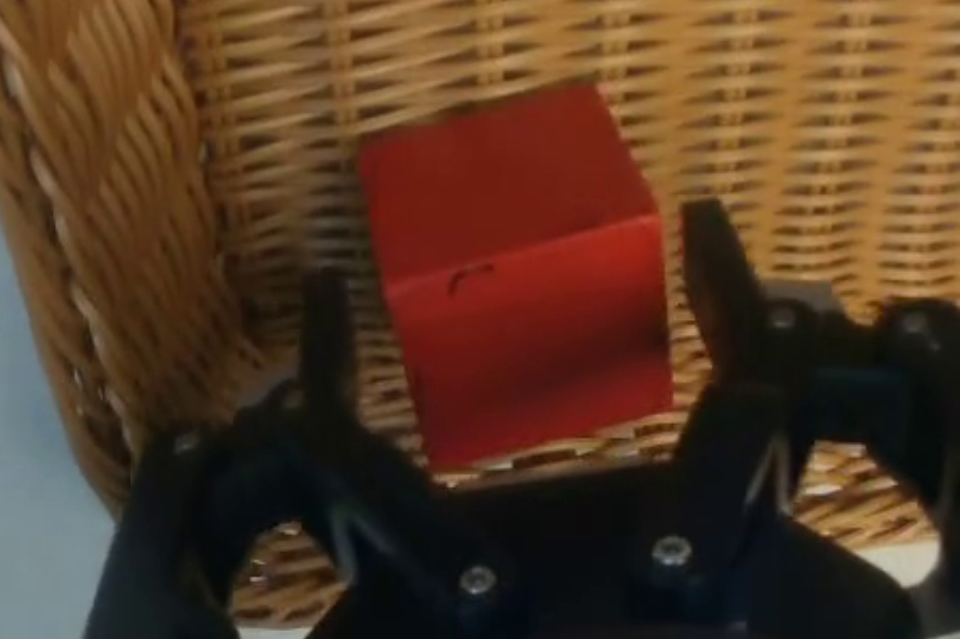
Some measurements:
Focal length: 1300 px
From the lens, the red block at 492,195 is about 23.9 cm away.
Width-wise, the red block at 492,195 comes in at 4.9 cm.
